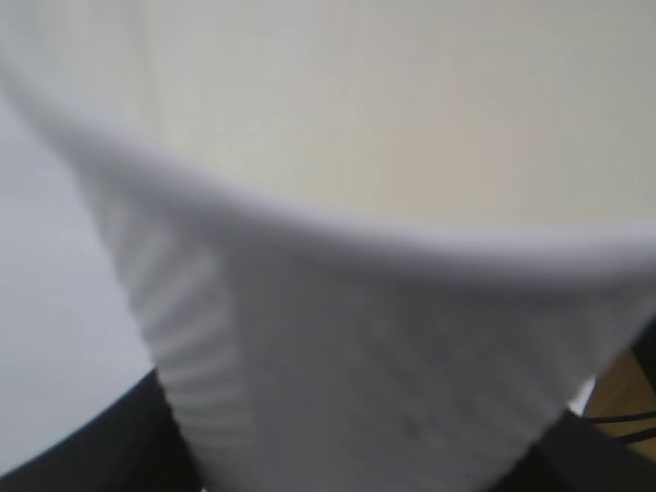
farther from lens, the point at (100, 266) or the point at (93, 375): the point at (100, 266)
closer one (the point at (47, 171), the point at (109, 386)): the point at (109, 386)
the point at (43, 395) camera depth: 25.8 centimeters
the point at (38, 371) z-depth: 26.8 centimeters
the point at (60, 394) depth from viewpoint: 25.9 centimeters
